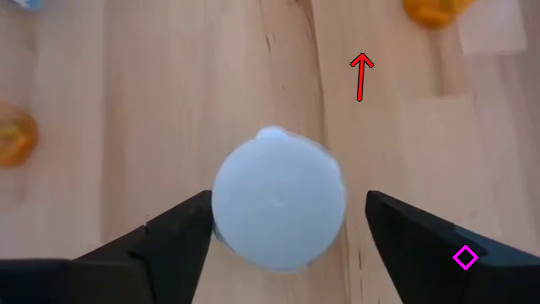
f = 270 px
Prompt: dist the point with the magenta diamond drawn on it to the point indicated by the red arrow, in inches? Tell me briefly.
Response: Roughly 5.8in in a straight line.

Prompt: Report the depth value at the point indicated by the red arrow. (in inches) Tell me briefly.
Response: Depth: 7.0in.

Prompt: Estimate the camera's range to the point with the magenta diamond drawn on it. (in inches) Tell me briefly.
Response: I'd estimate 2.4in.

